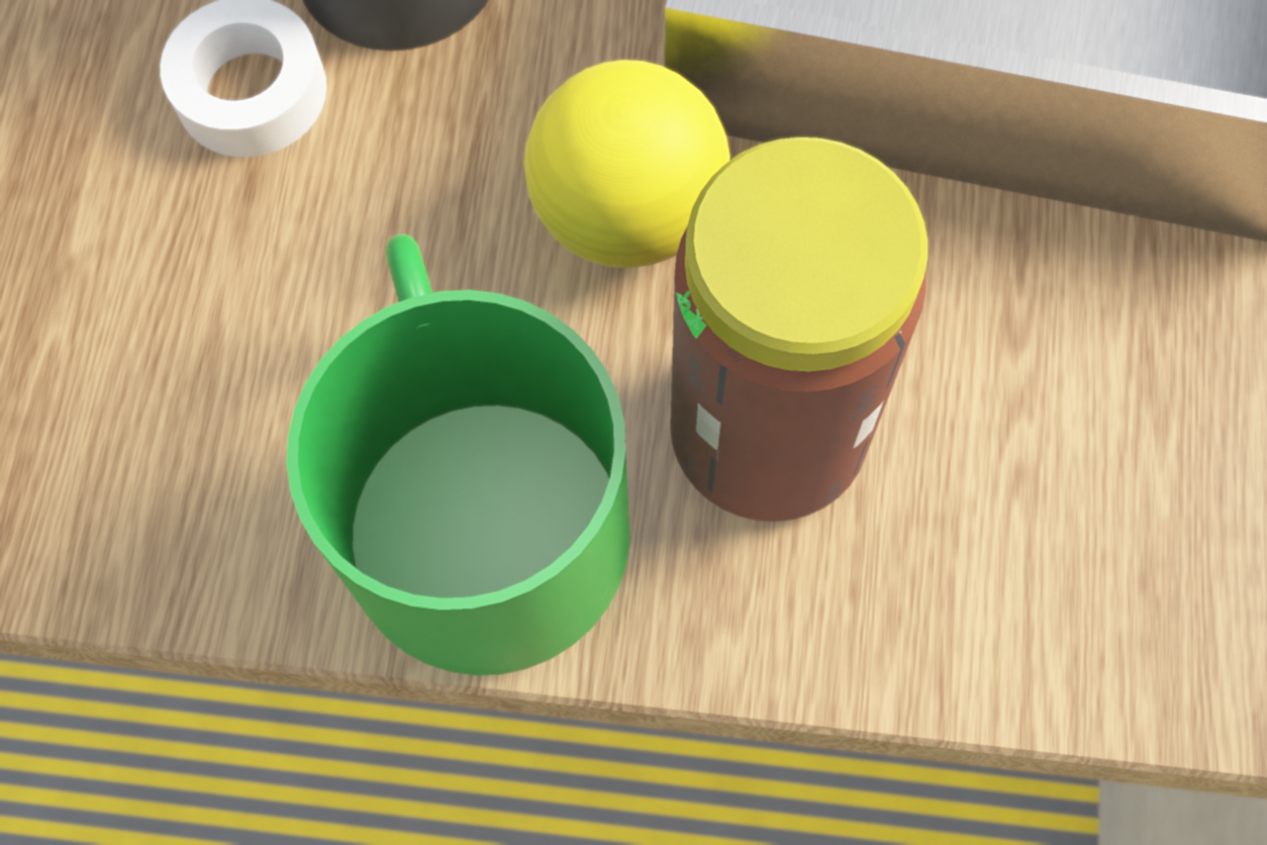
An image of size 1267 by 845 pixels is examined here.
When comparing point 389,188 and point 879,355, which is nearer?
point 879,355

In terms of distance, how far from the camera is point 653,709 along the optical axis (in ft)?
1.582

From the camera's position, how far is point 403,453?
1.665ft

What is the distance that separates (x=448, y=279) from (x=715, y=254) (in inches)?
6.80

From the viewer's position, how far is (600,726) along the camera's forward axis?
1.363m

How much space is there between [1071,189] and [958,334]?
6.5 cm

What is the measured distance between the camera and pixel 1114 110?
48.5cm

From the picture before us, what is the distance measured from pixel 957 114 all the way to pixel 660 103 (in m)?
0.100

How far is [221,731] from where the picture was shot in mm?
1365

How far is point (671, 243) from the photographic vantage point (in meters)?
0.497

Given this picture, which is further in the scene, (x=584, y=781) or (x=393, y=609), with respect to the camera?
(x=584, y=781)

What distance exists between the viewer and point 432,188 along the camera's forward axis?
546 mm

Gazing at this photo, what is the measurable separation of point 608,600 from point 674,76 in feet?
0.546

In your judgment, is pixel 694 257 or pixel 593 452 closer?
pixel 694 257

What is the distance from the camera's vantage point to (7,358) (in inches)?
20.68

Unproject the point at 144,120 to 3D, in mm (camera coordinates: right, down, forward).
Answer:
(-174, -108, 557)

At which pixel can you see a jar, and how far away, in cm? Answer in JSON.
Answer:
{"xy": [791, 324], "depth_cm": 37.6}

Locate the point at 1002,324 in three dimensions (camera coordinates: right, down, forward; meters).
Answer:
(0.124, -0.033, 0.525)
